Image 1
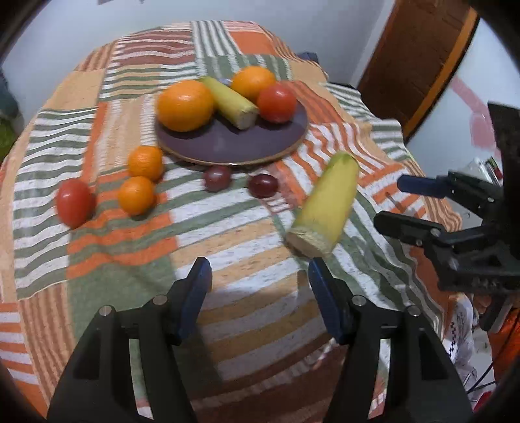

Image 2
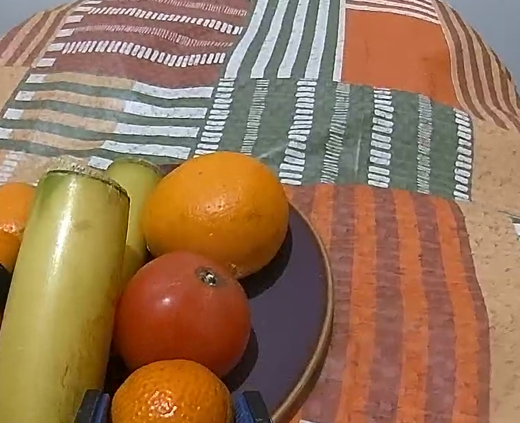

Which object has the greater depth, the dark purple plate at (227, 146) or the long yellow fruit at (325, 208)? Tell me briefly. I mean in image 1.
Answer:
The dark purple plate sits farther back.
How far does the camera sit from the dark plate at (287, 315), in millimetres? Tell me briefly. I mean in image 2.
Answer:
Estimated at 161mm.
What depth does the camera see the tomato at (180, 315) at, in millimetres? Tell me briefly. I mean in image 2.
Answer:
About 125mm from the camera.
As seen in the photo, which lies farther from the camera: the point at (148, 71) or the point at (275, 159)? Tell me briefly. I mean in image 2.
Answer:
Probably the point at (148, 71).
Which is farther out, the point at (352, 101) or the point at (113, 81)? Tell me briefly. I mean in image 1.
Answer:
The point at (352, 101) is more distant.
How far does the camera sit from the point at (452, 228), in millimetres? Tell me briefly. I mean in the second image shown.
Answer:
About 218mm.
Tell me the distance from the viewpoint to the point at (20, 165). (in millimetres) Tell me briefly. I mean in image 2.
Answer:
Somewhere near 314mm.
